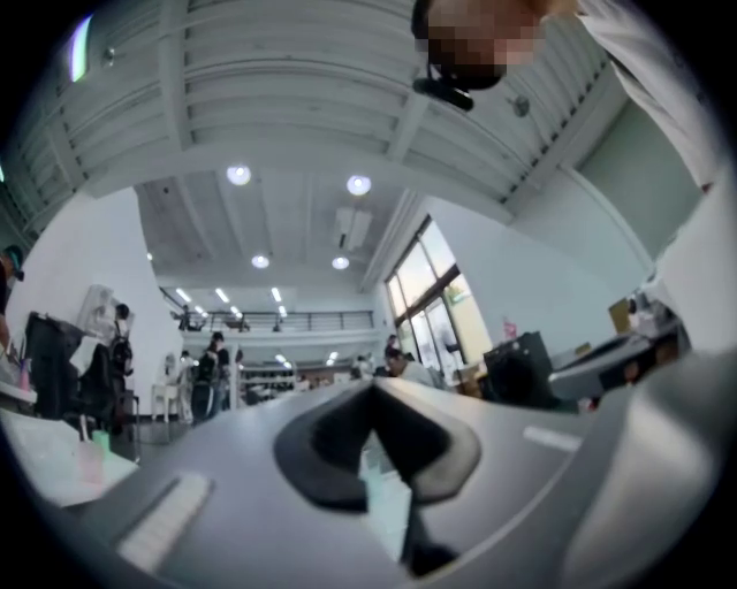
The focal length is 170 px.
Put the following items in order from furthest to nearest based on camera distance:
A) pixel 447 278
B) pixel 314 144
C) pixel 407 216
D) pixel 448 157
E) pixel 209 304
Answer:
pixel 209 304, pixel 407 216, pixel 447 278, pixel 448 157, pixel 314 144

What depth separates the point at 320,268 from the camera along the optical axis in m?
6.97

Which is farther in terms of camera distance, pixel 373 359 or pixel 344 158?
pixel 373 359

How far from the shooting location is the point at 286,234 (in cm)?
545.1

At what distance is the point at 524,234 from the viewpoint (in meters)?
1.81

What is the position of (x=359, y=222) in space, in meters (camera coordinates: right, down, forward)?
(-0.277, -2.151, 4.904)

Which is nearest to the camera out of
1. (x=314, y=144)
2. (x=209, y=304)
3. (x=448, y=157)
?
(x=314, y=144)

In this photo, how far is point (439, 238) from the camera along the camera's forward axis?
3.90m

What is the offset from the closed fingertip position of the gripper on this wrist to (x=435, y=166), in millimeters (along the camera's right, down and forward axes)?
(689, -1402, 1388)

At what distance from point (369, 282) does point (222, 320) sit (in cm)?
584.6

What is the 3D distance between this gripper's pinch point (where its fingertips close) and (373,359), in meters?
7.06

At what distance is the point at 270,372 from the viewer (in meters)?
5.37

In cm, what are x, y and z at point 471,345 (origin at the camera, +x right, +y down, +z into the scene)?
(200.6, 100.3, 303.0)

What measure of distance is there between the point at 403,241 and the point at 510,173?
354.3cm

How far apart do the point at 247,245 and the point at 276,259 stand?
1256 millimetres

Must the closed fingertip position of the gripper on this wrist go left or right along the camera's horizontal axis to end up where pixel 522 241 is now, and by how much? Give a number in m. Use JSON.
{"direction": "right", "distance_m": 2.086}

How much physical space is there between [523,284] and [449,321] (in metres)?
1.86

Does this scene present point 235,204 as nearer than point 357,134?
No

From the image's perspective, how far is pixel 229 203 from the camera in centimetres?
393.2

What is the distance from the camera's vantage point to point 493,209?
5.943 feet

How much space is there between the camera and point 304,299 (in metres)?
6.39

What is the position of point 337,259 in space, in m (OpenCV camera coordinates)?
(-1.087, -1.234, 5.891)

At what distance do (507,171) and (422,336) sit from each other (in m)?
4.09

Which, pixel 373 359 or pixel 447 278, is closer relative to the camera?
pixel 447 278

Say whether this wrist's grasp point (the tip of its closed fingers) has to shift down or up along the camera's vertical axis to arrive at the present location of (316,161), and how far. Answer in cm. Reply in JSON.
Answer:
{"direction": "up", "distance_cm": 111.2}

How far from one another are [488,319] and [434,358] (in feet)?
6.77

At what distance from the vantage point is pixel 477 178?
5.415 feet
